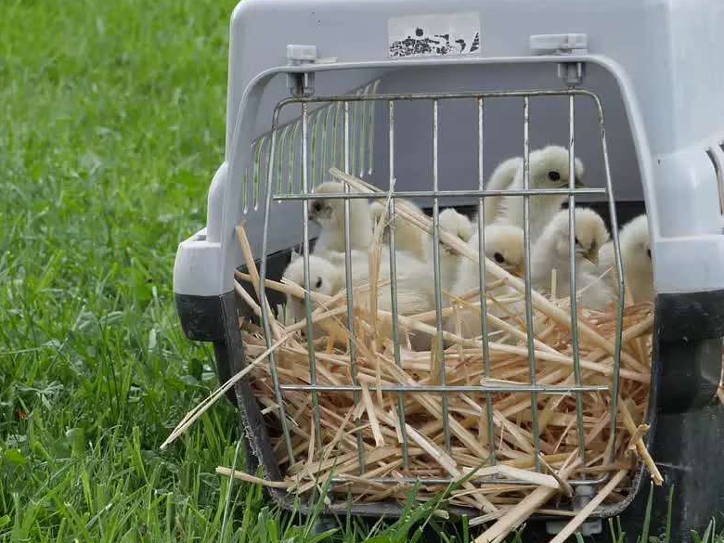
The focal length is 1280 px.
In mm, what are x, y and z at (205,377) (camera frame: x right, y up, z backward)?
(-294, -199, -2418)

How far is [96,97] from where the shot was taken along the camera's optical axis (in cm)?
545

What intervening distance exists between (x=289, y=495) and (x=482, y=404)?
331mm

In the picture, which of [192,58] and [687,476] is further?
[192,58]

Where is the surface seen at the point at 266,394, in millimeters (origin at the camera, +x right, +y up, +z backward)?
(-151, -194, -2034)

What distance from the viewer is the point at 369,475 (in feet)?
6.33

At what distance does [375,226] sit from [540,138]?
61 cm

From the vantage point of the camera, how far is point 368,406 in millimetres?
1920

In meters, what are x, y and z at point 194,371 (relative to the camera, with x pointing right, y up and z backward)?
(-0.31, -0.19, -2.41)

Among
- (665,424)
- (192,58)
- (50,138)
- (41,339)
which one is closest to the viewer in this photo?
(665,424)

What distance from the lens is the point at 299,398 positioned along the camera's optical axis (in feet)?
6.77

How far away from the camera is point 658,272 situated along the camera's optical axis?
1650 mm

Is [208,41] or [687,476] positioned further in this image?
[208,41]

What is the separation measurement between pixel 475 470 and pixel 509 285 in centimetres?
48

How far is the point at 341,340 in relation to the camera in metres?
2.17

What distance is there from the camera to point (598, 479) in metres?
1.83

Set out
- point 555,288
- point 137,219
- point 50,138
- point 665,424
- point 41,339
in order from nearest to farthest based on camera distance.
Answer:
1. point 665,424
2. point 555,288
3. point 41,339
4. point 137,219
5. point 50,138

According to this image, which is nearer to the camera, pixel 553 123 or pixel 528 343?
pixel 528 343

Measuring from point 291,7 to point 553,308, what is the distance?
0.61m

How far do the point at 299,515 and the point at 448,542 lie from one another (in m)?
0.27

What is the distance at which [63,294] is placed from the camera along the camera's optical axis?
9.73 feet

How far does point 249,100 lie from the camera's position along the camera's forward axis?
187cm

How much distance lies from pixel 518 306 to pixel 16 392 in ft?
3.15
